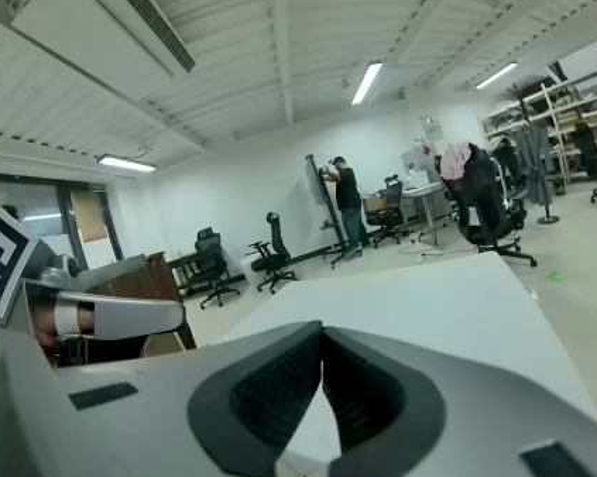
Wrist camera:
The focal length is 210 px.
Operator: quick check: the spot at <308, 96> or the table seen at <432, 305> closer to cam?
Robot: the table seen at <432, 305>
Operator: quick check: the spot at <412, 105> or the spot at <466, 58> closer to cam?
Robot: the spot at <466, 58>
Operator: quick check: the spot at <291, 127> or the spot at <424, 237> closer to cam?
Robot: the spot at <424, 237>
